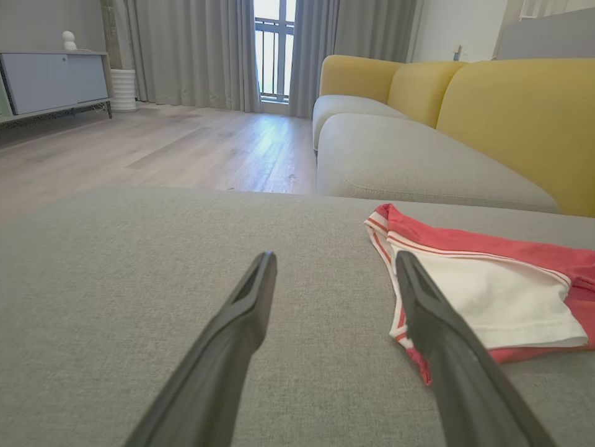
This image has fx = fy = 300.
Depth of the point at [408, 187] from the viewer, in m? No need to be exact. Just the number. 0.64
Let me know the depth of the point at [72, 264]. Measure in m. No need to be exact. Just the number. 0.28
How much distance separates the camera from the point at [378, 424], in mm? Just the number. 161
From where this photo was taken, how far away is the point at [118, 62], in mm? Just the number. 2955
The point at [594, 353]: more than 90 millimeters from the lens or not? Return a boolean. true
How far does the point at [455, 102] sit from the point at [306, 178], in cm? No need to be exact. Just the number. 83
